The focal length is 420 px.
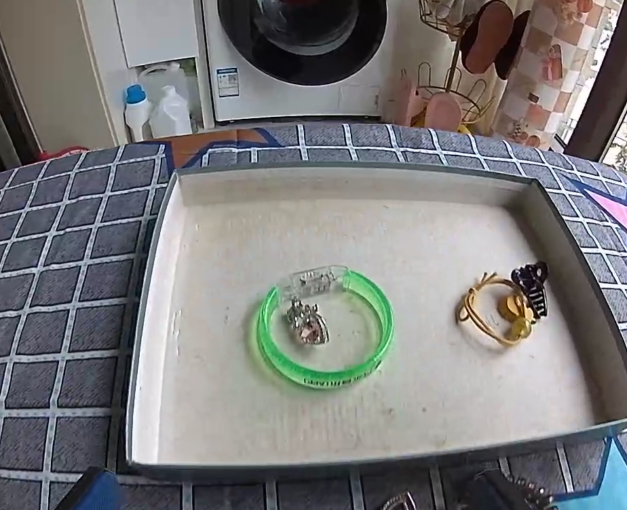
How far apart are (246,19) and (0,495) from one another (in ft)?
4.21

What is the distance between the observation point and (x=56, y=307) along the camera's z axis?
9.98 inches

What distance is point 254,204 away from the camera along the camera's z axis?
0.32 metres

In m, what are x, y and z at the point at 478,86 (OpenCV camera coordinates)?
(0.589, -0.640, 1.366)

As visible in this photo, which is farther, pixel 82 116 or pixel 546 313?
pixel 82 116

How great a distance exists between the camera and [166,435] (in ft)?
0.65

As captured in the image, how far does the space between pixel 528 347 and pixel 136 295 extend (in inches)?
10.30

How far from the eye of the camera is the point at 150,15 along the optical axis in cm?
110.1

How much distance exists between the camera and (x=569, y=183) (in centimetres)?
38.7

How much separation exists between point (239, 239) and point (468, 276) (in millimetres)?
163

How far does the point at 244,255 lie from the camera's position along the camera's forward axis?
28.4 cm

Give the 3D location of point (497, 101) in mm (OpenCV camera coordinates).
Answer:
(624, -557, 1285)

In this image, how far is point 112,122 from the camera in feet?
3.47

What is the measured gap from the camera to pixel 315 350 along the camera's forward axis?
9.24 inches

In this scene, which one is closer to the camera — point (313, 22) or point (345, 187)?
point (345, 187)

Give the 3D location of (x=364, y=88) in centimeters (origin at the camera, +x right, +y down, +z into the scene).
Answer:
(17.9, -59.0, 138.5)

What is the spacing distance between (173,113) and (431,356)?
3.929ft

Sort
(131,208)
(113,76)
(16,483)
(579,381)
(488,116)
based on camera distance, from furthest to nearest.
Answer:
(488,116) → (113,76) → (131,208) → (579,381) → (16,483)

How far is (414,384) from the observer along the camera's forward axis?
0.733 feet

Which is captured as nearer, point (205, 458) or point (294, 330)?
point (205, 458)

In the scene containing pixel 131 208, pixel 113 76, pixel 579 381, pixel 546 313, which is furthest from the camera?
pixel 113 76

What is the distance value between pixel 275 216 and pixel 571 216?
27.7cm

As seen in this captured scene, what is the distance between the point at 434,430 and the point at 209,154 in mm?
291
